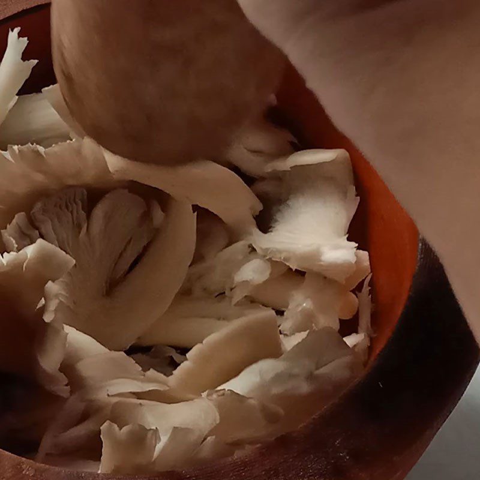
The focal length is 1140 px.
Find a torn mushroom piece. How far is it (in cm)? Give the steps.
Pixel: (112, 261)
Endpoints: (110, 193), (122, 348)
Span in the image = √((122 - 110)² + (348 - 193)²) = 155 px
Real span ≈ 4.8 cm
Distance = focal length · real span / span in the image = 1140 · 4.8 / 155 = 35.3 cm
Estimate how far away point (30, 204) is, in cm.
35.1
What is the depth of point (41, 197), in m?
0.351
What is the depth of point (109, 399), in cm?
31.0
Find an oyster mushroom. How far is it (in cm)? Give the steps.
Pixel: (312, 213)
Endpoints: (309, 270), (316, 150)
Span in the image = √((316 - 309)² + (270 - 150)²) = 120 px
Real span ≈ 4.0 cm
Distance = focal length · real span / span in the image = 1140 · 4.0 / 120 = 38.0 cm
